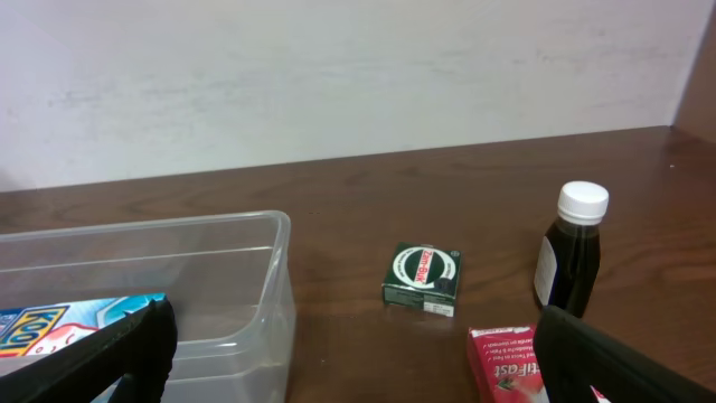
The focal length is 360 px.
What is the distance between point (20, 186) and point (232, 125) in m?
0.389

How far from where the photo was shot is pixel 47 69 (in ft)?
1.712

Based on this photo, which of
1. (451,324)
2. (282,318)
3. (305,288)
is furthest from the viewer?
(305,288)

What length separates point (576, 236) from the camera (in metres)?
0.257

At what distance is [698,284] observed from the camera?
311 mm

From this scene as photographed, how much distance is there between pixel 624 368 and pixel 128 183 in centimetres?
69.6

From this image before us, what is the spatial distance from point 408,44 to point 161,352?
1.726 ft

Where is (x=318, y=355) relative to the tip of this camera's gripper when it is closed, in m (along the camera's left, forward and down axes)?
(0.029, 0.191, 0.088)

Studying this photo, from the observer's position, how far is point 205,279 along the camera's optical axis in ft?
1.060

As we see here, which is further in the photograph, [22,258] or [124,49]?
[124,49]

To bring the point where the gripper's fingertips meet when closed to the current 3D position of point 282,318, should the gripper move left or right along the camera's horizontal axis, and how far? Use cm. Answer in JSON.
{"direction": "left", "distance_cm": 5.0}

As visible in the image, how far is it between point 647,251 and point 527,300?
0.482ft

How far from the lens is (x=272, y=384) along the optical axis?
0.233 m

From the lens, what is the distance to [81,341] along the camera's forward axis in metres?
0.069

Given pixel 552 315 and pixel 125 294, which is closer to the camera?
pixel 552 315

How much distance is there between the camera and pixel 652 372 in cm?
6.2

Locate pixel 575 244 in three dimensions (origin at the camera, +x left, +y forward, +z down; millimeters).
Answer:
(-158, 258, 32)

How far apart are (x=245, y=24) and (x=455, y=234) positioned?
400 millimetres

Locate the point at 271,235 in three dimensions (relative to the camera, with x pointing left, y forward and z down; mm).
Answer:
(67, 293, 29)

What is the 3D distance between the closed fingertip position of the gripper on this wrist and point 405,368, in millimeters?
199

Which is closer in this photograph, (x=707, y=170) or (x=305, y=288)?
(x=305, y=288)

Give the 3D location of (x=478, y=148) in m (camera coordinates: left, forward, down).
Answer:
(-0.201, 0.592, -0.084)

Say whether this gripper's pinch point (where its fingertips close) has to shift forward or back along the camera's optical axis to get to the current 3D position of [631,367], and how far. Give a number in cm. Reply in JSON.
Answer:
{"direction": "back", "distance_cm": 3.0}

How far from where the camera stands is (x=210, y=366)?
19.5 cm

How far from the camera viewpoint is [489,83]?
0.560 m

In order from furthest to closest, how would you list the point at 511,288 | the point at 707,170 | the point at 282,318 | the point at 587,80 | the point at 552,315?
the point at 587,80 → the point at 707,170 → the point at 511,288 → the point at 282,318 → the point at 552,315

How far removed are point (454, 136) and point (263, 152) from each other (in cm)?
31.8
